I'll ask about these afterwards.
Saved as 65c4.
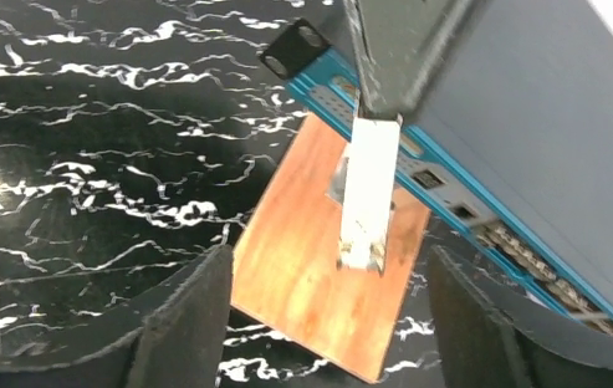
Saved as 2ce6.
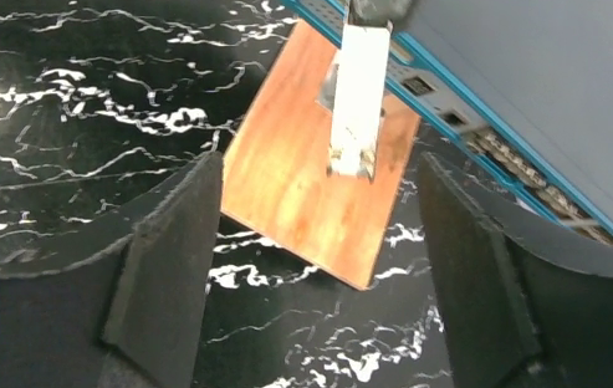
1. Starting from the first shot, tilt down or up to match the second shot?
down
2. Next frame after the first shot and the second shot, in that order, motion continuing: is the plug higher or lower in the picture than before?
higher
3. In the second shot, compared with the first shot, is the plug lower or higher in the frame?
higher
